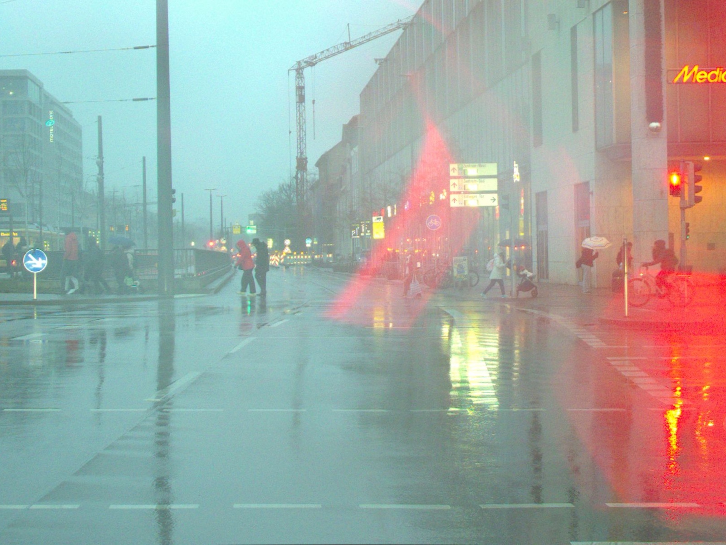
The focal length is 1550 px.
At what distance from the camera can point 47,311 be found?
131 feet

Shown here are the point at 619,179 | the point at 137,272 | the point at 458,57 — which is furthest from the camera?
the point at 458,57

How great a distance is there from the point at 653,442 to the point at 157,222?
16.2 m

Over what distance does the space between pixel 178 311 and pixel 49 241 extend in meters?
3.77

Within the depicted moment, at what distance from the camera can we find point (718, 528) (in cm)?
829

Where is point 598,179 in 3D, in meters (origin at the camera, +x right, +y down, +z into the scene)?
(8.04, -3.15, 53.15)

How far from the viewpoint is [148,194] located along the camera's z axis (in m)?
40.3

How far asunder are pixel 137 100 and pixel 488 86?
15.8 metres

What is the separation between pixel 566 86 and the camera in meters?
58.5

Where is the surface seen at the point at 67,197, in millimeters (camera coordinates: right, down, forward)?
(-7604, -1926, 39973)

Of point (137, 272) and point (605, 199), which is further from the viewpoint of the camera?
point (605, 199)

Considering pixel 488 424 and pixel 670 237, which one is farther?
pixel 488 424

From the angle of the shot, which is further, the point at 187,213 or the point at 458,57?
the point at 458,57

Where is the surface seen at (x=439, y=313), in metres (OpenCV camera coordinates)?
(2.85, 1.49, 57.67)

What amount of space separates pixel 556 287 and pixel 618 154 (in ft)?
23.9

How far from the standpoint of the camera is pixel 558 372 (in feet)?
188

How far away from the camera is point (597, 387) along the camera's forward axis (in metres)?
56.8

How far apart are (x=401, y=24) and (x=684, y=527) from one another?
49752 millimetres

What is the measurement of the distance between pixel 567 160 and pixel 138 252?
2301 cm

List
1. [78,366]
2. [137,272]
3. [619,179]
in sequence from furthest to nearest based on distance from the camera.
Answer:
[619,179] > [137,272] > [78,366]

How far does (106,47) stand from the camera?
1571 inches

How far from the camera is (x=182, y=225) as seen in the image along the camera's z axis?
46354mm

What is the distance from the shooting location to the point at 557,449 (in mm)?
56966
